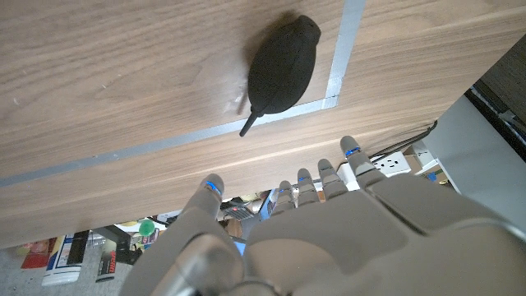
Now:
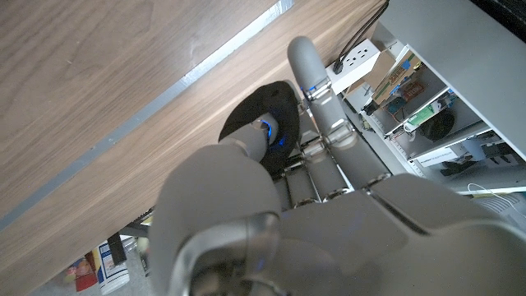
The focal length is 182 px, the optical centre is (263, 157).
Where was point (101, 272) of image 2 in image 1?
[55, 258]
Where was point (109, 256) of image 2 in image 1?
[70, 245]
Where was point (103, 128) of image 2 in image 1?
[113, 144]
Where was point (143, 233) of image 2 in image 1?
[114, 237]
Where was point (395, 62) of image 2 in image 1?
[421, 169]
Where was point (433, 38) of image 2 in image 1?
[465, 163]
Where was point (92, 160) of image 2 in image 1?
[90, 166]
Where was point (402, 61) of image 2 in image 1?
[428, 171]
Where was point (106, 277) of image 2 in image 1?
[56, 266]
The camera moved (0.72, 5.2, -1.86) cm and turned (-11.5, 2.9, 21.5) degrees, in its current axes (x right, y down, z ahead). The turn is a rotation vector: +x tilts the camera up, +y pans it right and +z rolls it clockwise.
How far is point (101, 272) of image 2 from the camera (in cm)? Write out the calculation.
Match in image 1: (55, 258)
Lens distortion: small, but non-square pixels can throw off triangulation
Depth by eye: about 83.6 cm
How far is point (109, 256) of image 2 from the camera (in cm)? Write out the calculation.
Match in image 1: (70, 245)
Lens distortion: small, but non-square pixels can throw off triangulation
Depth by eye: about 86.6 cm
